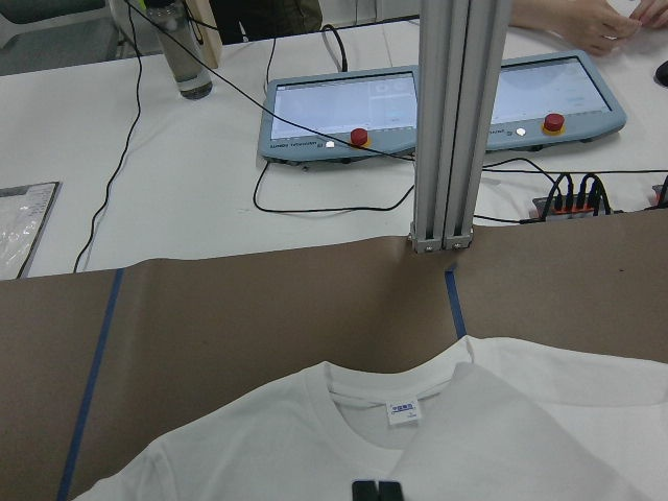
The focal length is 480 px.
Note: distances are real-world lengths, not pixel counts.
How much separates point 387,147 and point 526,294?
374 mm

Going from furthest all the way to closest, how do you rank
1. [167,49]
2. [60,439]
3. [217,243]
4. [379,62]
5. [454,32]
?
[379,62] > [167,49] > [217,243] > [60,439] > [454,32]

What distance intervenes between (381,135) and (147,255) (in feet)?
1.404

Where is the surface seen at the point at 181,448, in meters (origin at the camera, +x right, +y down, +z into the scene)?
(-0.147, 0.190, 0.460)

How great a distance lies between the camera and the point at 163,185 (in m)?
0.847

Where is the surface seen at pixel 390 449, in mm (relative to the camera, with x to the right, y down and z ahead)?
(51, 183, 440)

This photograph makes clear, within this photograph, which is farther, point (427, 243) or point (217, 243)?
point (217, 243)

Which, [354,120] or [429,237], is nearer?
[429,237]

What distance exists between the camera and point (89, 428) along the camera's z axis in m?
0.485

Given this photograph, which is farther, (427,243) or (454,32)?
(427,243)

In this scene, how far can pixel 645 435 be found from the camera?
42.5cm

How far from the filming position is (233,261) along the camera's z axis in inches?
23.37

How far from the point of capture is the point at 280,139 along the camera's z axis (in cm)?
84.0

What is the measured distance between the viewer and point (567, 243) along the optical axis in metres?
0.557

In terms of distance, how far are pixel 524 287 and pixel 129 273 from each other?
0.467 meters

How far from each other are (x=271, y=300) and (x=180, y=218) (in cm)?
32.0

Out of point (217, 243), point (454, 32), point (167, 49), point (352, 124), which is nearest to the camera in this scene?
point (454, 32)

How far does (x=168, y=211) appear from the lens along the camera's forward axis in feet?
2.646

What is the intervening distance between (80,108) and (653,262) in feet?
3.473

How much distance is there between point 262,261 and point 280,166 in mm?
300

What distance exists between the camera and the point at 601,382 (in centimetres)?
45.7

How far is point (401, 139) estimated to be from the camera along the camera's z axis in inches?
31.82

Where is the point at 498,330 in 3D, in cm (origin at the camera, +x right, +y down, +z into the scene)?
(17.0, 8.5, 50.2)
